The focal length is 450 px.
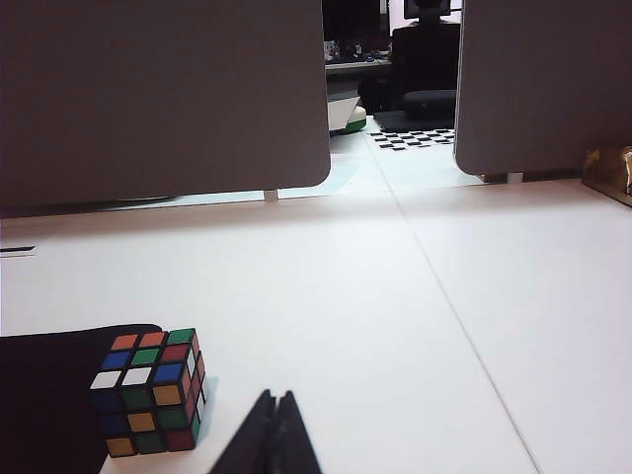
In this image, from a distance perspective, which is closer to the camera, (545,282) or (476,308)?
(476,308)

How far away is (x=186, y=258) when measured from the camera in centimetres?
56.7

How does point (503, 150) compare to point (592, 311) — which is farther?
point (503, 150)

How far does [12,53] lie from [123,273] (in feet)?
1.21

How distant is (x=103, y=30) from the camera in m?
0.62

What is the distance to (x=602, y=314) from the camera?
407 millimetres

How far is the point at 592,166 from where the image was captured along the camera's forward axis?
0.70m

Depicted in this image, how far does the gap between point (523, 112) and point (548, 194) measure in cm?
13.1

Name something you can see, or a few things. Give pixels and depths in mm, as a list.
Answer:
- cube [150,392]: 278 mm

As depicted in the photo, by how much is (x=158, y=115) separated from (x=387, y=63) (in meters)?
3.04

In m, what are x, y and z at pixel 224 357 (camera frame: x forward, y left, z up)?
(0.385, 0.083, -0.105)

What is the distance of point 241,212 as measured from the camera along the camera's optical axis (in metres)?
0.70

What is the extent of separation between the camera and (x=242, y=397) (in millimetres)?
340

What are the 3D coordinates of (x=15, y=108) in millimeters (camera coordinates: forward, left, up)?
(661, 450, 187)

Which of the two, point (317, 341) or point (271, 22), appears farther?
point (271, 22)

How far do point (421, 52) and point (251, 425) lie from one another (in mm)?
3075

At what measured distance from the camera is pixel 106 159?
0.70 m

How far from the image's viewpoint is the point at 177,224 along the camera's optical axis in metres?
0.67
